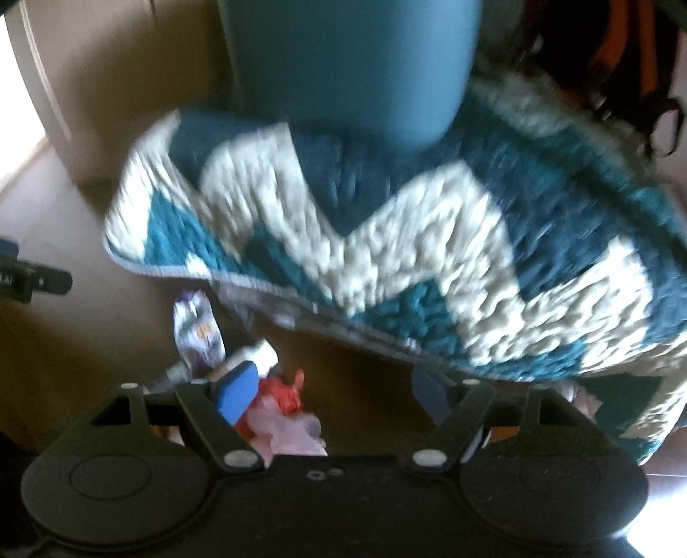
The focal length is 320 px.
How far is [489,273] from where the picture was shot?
0.210 meters

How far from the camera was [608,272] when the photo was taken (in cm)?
17.0

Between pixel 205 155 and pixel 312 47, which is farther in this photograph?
pixel 205 155

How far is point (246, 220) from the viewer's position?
264mm

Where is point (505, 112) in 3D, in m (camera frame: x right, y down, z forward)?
(0.191, -0.200, 0.278)

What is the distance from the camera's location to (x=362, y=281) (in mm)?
270

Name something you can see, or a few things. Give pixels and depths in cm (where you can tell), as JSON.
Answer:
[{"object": "small pale bottle", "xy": [253, 356]}, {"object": "teal bin", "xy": [348, 64], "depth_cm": 17.1}, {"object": "purple printed wrapper", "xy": [198, 330], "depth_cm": 53.4}]

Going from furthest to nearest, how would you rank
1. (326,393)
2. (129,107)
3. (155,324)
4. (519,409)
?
(129,107), (155,324), (326,393), (519,409)

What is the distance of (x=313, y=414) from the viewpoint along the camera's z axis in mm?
479

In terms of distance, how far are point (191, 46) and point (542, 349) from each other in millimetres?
831

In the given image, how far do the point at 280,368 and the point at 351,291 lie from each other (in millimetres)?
291

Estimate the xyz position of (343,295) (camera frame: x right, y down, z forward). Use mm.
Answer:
(9, 4, 299)

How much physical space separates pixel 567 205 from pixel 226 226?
0.301m

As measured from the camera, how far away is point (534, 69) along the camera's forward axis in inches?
12.15

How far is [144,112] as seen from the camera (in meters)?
0.661

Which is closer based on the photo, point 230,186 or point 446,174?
point 446,174

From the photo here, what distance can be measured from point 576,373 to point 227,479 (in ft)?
1.075

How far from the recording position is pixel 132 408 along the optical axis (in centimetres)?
6.8
